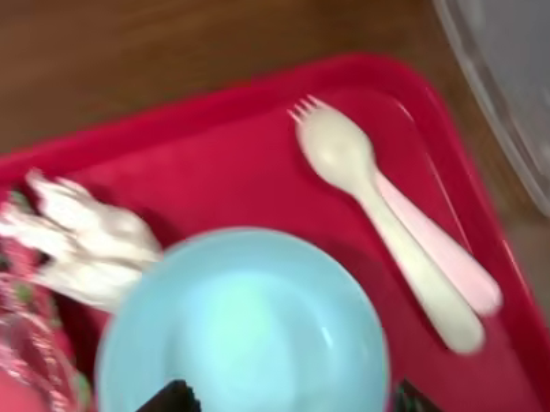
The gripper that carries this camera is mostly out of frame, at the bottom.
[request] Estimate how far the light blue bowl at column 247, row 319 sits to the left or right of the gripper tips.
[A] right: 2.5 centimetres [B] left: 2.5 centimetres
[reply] B
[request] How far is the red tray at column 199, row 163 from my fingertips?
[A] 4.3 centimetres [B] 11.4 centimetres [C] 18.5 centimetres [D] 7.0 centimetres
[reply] C
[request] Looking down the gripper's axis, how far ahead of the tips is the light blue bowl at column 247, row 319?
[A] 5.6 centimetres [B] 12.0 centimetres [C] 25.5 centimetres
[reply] B
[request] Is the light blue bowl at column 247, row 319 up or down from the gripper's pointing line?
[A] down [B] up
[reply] A
